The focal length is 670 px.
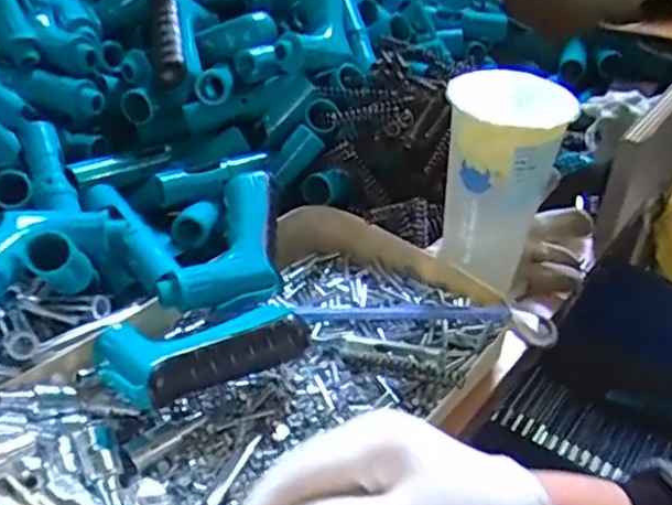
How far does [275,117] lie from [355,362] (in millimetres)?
275

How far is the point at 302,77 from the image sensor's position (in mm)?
632

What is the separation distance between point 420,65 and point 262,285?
12.65 inches

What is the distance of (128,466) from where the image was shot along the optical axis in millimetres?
410

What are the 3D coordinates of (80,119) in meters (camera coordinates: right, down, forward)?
(-0.221, -0.115, 0.607)

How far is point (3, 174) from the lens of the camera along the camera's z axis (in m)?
0.547

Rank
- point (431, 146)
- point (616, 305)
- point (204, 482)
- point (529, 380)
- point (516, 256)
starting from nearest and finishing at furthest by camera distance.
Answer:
point (204, 482) → point (516, 256) → point (431, 146) → point (529, 380) → point (616, 305)

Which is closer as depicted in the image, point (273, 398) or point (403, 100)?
point (273, 398)

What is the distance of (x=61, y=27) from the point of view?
632mm

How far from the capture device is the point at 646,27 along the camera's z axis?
0.814m

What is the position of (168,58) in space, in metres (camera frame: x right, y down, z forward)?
(-0.146, -0.168, 0.606)

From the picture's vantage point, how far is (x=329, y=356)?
18.85 inches

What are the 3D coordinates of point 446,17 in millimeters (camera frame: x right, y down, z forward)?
(137, -289, 837)

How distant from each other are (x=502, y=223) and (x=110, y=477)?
309 millimetres

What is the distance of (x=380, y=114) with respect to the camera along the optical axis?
23.75 inches

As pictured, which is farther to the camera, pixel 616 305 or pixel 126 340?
pixel 616 305

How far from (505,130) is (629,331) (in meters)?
0.548

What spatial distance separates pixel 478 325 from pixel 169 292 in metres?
0.225

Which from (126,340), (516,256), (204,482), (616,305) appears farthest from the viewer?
(616,305)

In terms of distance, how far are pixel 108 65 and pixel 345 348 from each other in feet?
1.214

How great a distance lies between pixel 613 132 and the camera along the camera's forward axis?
2.209 feet

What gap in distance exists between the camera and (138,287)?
1.739 feet

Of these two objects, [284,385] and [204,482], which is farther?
[284,385]
